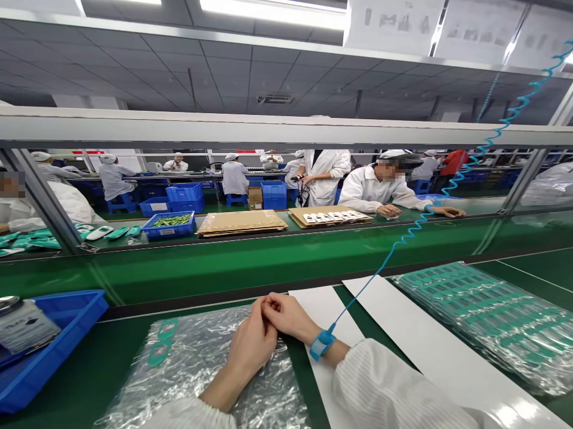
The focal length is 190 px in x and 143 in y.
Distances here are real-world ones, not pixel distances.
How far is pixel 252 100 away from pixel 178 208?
139.53 inches

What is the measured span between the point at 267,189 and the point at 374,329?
2942 mm

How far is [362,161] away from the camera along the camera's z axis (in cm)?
456.5

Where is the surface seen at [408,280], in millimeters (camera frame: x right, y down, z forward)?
(303, 218, 469)

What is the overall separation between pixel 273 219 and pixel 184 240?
416 millimetres

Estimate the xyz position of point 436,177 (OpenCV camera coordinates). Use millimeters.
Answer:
(4533, -1475, 5607)

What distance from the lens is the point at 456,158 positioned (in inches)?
181.24

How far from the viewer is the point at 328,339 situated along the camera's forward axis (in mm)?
297

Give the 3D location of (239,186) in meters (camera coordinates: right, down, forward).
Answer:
(-0.860, -0.683, 3.389)

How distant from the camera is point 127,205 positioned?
146.23 inches

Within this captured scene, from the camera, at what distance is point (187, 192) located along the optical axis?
313.0 cm

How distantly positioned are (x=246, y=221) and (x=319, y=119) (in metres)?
0.71

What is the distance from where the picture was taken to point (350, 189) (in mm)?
1251

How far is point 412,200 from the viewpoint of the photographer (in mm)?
1222

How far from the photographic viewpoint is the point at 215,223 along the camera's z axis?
0.90 m

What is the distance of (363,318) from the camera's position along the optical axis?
1.280ft
